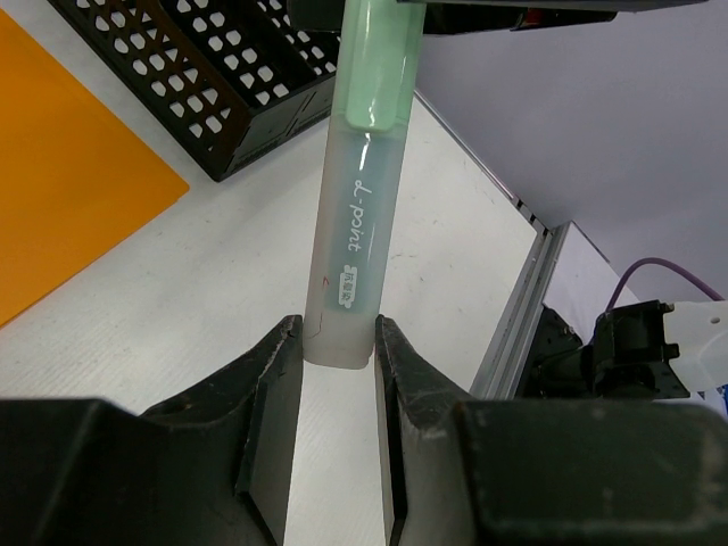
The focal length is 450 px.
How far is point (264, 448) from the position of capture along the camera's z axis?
85mm

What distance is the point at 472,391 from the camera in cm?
44.4

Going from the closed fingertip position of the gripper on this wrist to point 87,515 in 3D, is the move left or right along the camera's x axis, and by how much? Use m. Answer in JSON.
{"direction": "left", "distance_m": 0.017}

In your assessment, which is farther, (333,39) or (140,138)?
(333,39)

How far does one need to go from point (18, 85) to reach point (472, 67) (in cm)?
51.6

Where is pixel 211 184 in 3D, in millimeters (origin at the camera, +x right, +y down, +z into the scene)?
(-121, -78, 374)

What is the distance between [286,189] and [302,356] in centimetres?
29.7

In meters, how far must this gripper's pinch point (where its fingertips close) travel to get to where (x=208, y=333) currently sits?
0.204

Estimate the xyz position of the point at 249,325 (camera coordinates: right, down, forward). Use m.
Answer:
(-0.082, 0.037, 0.345)

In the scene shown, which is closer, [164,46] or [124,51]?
[164,46]

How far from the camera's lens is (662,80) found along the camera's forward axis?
1.705 feet

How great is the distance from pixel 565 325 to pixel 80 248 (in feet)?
1.736

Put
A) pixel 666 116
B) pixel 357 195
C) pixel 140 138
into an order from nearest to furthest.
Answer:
1. pixel 357 195
2. pixel 140 138
3. pixel 666 116

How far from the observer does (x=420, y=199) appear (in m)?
0.514

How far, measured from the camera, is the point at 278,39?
1.504ft

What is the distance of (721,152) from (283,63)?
532 millimetres

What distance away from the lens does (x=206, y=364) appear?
0.316 m

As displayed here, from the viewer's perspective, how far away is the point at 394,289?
0.440 metres

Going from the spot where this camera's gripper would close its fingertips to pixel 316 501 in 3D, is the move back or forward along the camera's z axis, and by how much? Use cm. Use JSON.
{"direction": "forward", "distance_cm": 17.2}

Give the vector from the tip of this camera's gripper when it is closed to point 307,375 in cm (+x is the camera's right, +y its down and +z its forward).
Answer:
(-3.3, 6.2, 20.5)

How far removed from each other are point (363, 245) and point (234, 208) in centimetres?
26.8

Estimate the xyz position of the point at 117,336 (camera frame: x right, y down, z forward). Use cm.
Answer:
(-15.6, 3.9, 29.2)

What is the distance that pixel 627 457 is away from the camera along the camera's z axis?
0.104 feet

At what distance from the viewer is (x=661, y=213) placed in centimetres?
61.3

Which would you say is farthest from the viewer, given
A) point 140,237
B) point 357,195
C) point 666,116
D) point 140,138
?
point 666,116

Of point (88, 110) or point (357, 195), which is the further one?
point (88, 110)

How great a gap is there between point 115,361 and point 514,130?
0.577 meters
